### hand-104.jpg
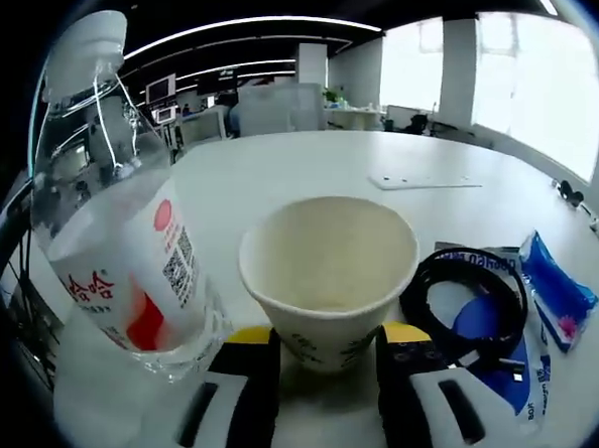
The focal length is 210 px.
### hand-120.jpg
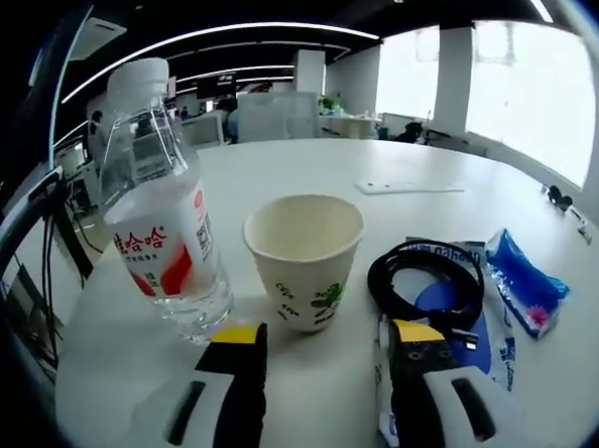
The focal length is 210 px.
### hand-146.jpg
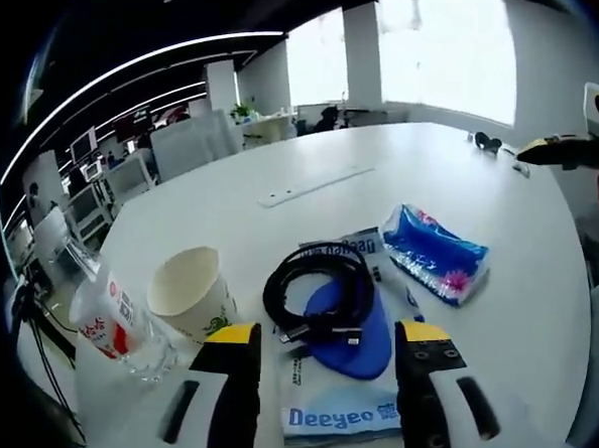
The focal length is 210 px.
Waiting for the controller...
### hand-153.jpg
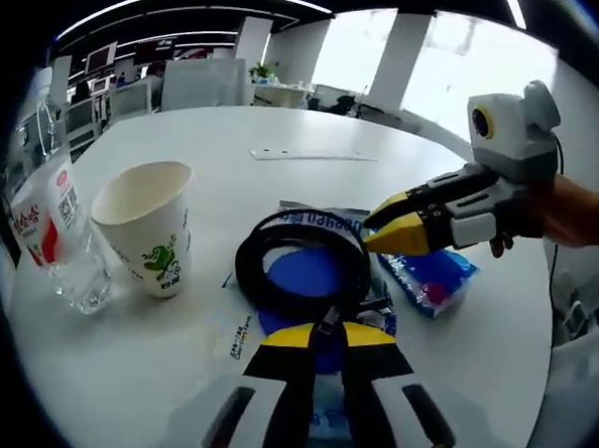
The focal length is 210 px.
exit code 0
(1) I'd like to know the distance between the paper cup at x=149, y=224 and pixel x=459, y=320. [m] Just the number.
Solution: 0.270
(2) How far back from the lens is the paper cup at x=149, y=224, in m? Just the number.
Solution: 0.091
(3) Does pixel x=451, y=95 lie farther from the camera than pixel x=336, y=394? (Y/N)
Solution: Y.
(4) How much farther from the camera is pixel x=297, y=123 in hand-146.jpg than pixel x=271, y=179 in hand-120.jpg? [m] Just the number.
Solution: 1.999
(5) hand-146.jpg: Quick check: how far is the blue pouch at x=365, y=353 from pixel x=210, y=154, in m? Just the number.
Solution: 1.148
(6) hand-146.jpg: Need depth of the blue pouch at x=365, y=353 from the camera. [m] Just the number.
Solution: 0.139
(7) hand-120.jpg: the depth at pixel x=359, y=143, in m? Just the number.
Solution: 0.793
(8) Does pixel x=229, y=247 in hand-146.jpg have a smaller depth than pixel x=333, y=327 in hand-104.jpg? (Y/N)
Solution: N.
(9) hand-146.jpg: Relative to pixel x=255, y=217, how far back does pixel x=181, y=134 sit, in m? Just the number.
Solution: 0.553
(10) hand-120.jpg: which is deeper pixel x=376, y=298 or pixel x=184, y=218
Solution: pixel x=376, y=298
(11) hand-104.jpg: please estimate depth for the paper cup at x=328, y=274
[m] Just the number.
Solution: 0.115
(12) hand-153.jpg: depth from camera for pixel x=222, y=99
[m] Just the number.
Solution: 0.912
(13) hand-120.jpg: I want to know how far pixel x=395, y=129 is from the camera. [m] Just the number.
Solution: 2.371
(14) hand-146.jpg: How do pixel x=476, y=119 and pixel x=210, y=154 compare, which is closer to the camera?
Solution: pixel x=210, y=154
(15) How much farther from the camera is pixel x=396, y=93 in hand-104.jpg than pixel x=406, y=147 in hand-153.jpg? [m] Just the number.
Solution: 2.335
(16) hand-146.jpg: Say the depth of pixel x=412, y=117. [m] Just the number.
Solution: 2.083
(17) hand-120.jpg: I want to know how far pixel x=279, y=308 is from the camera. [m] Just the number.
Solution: 0.128
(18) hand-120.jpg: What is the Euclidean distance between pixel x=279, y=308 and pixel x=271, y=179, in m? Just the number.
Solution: 0.328
